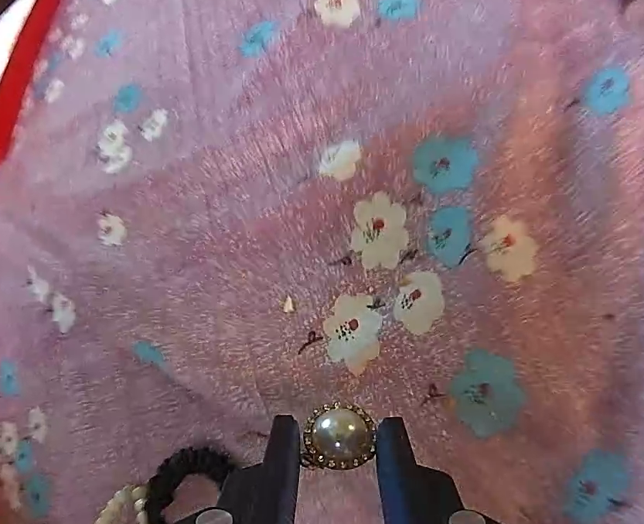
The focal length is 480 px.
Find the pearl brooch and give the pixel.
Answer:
(337, 437)

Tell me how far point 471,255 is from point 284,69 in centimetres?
13.1

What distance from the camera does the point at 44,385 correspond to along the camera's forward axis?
8.90 inches

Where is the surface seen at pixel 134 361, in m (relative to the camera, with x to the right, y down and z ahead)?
(-0.086, 0.044, 0.201)

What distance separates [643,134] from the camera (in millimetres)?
137

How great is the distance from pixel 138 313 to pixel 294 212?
8.7 cm

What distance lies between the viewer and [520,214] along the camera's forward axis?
150 millimetres

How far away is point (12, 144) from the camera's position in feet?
1.098

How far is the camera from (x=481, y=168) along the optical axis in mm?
161

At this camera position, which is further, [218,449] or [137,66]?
[137,66]

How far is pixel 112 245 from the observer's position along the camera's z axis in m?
0.230

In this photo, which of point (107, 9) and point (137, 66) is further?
point (107, 9)

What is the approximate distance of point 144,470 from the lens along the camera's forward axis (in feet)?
0.596

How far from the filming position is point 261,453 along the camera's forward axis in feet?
0.531

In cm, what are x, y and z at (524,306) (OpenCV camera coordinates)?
(6.4, 1.3, 14.0)

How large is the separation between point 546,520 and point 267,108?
20.1 cm

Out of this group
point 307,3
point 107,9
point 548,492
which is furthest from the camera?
point 107,9

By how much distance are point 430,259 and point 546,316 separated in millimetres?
44
